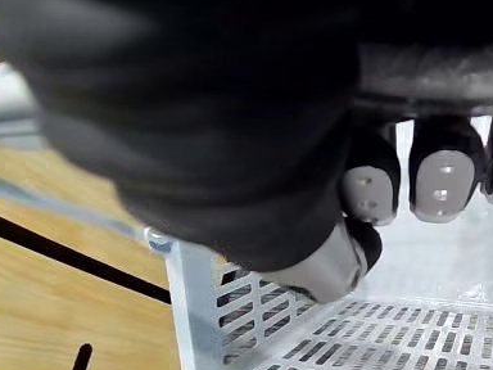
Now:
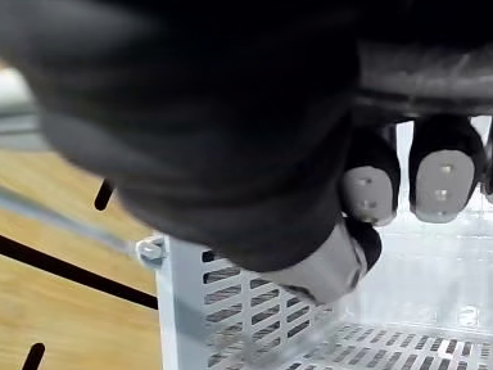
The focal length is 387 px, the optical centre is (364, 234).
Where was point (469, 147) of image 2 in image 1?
on the gripper
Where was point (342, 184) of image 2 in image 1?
on the gripper
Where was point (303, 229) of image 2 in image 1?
on the gripper
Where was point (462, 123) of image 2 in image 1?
on the gripper
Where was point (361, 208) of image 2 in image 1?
on the gripper
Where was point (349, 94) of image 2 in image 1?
on the gripper
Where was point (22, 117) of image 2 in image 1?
on the gripper
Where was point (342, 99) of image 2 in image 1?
on the gripper
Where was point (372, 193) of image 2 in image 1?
on the gripper
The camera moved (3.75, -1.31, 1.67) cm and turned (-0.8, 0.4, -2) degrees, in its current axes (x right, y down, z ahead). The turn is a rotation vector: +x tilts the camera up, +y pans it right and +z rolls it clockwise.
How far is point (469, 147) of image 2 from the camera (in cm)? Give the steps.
Match in image 1: it moves with the camera, so can't triangulate
Estimated depth: about 8.4 cm
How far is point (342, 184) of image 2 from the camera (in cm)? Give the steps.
Match in image 1: it moves with the camera, so can't triangulate
Estimated depth: about 9.3 cm
